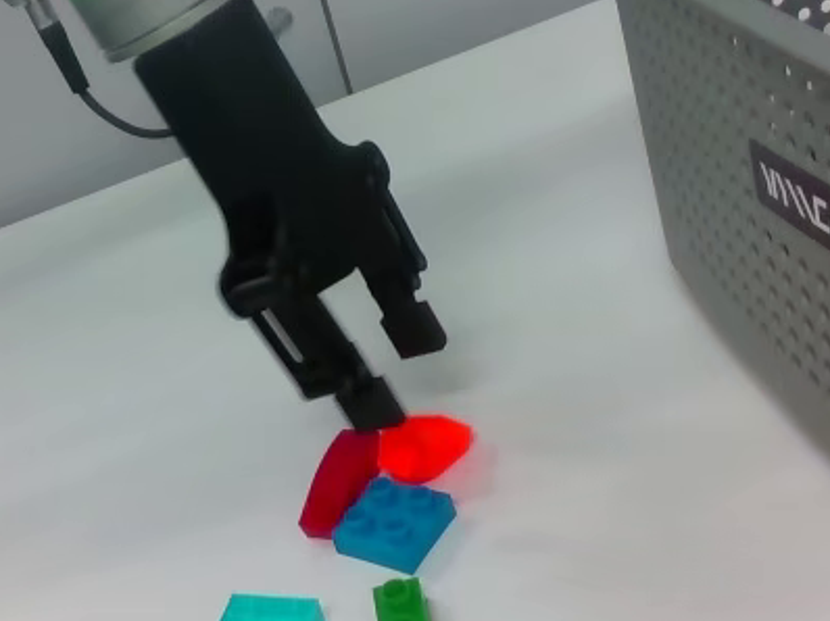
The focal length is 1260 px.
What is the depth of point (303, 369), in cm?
45.4
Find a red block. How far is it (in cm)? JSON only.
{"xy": [349, 463], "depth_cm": 46.3}
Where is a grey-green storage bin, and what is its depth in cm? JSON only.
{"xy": [803, 161], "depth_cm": 34.8}
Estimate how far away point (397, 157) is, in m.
0.69
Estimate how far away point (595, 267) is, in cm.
54.4
